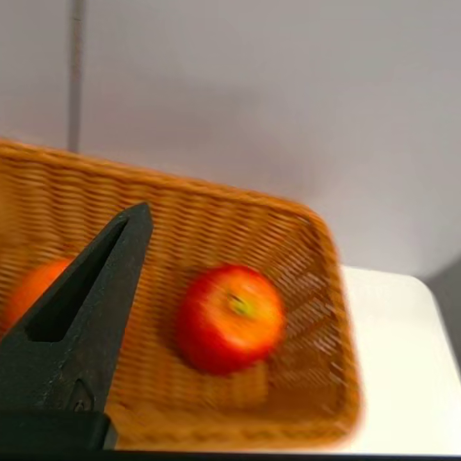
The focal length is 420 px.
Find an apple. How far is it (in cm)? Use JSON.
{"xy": [230, 317], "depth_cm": 28.1}
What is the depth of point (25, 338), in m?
0.07
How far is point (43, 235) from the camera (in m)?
0.33
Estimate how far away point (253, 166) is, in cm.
33.3
